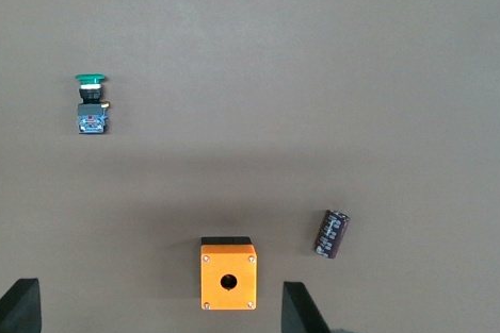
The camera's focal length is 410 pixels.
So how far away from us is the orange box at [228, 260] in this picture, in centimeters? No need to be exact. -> The depth is 54 centimeters.
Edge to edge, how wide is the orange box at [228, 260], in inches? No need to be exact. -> About 3 inches across.
